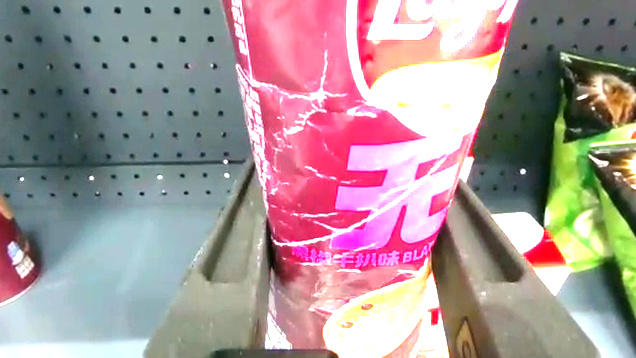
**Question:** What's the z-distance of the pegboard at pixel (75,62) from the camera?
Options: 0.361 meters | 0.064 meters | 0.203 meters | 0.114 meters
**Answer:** 0.361 meters

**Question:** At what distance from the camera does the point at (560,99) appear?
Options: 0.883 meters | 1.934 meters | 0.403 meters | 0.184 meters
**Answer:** 0.403 meters

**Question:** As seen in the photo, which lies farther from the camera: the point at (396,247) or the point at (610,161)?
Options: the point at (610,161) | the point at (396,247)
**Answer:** the point at (610,161)

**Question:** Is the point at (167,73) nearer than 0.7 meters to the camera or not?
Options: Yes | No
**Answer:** Yes

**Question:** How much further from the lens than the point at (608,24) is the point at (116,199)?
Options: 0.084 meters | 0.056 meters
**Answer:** 0.084 meters

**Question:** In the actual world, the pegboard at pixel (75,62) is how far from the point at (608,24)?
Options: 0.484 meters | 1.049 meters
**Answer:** 0.484 meters

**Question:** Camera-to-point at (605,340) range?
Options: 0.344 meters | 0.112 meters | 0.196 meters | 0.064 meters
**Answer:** 0.344 meters

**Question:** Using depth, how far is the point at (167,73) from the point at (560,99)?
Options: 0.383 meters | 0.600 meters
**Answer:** 0.383 meters

